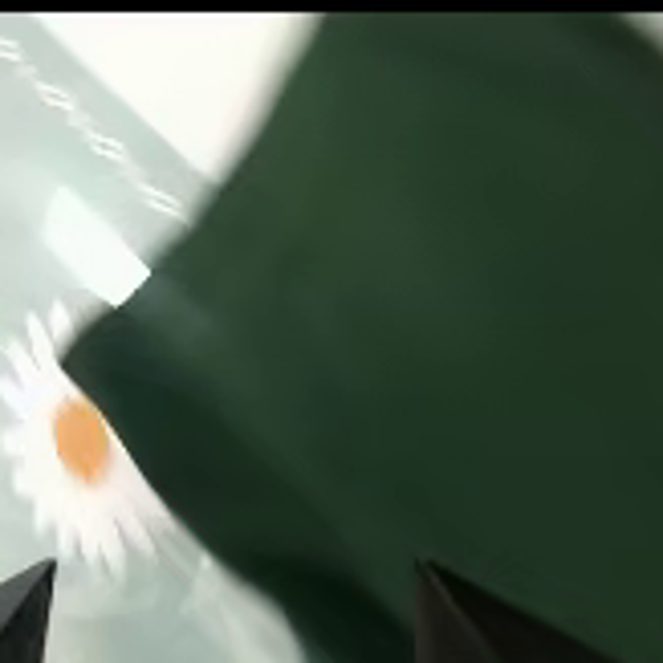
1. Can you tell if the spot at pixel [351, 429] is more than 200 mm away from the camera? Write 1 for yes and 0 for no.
1
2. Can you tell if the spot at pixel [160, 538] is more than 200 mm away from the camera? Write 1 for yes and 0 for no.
1
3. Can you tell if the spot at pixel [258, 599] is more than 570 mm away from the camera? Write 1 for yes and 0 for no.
0
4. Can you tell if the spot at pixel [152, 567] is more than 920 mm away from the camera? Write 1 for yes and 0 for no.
0
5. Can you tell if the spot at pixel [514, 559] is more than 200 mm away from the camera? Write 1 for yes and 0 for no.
1
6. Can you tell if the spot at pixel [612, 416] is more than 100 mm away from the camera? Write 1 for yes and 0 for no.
1
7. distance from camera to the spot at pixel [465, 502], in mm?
Approx. 282 mm.
